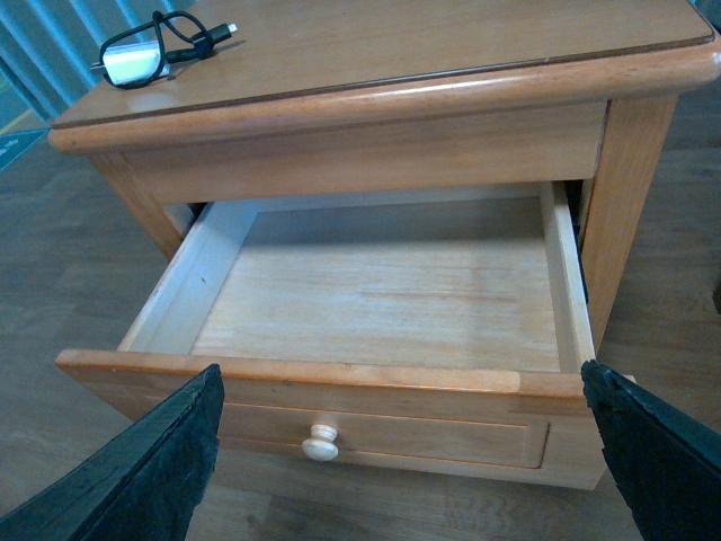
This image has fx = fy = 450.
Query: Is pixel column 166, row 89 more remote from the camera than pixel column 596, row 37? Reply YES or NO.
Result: YES
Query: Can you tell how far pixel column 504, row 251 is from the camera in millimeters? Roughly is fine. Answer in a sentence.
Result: From the lens, pixel column 504, row 251 is about 435 mm away.
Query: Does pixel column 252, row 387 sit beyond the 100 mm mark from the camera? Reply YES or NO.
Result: YES
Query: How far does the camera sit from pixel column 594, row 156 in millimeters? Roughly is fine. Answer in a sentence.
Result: The distance from the camera to pixel column 594, row 156 is 304 mm.
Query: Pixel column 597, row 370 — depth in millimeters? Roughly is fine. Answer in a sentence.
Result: From the viewpoint of this photo, pixel column 597, row 370 is 97 mm away.
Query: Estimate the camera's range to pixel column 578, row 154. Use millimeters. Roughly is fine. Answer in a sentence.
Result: The distance between the lens and pixel column 578, row 154 is 306 mm.
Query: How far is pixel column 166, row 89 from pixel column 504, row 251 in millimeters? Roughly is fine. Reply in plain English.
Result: Straight-line distance, pixel column 166, row 89 to pixel column 504, row 251: 333 mm.
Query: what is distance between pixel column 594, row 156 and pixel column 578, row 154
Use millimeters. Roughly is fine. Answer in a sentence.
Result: As the crow flies, pixel column 594, row 156 to pixel column 578, row 154 is 10 mm.
